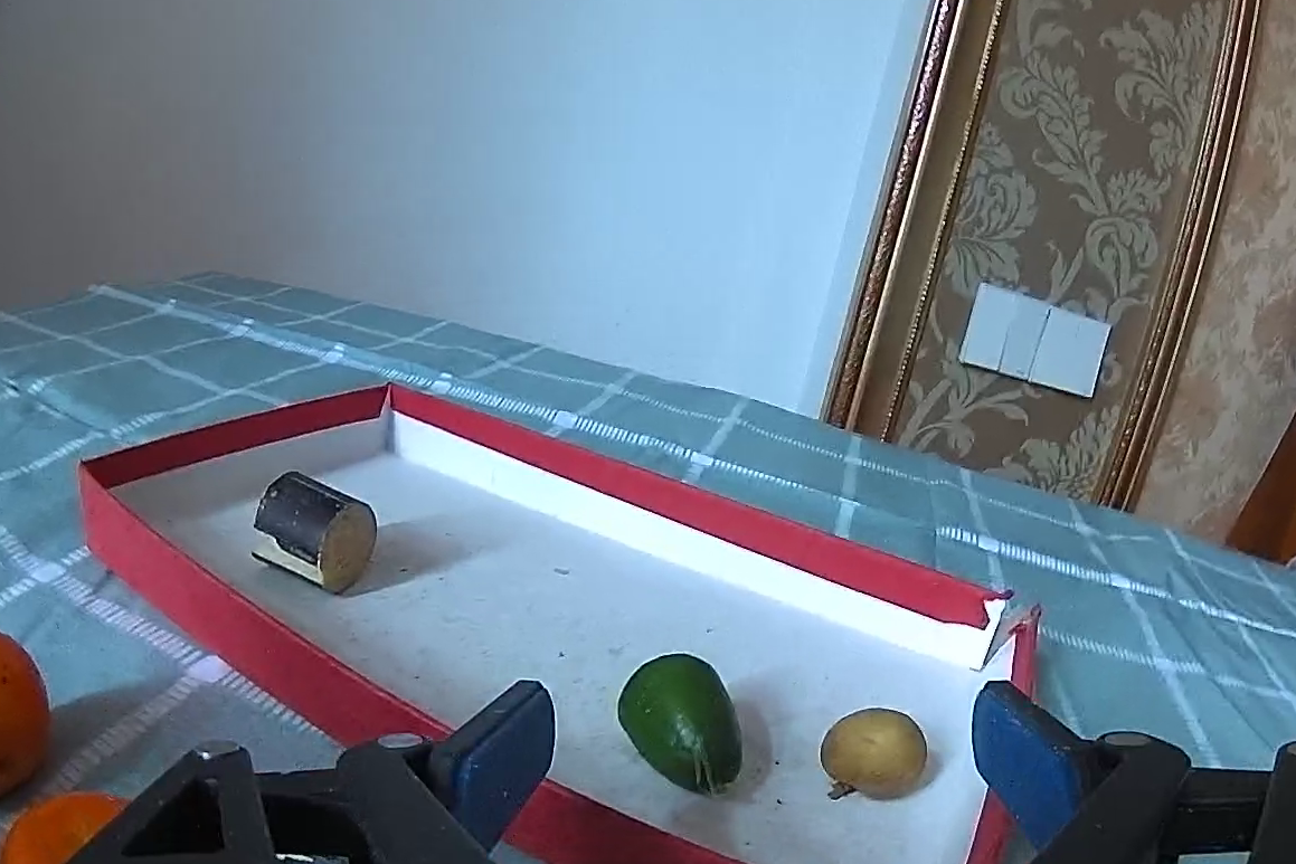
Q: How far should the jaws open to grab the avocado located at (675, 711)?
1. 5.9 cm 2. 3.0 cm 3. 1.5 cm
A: 2
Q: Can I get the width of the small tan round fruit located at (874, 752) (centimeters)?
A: 3.0 cm.
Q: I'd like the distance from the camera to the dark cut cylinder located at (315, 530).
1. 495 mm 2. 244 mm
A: 2
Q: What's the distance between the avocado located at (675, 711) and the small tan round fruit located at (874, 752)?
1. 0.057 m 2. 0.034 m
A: 1
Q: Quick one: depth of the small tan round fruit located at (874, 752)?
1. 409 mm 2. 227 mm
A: 2
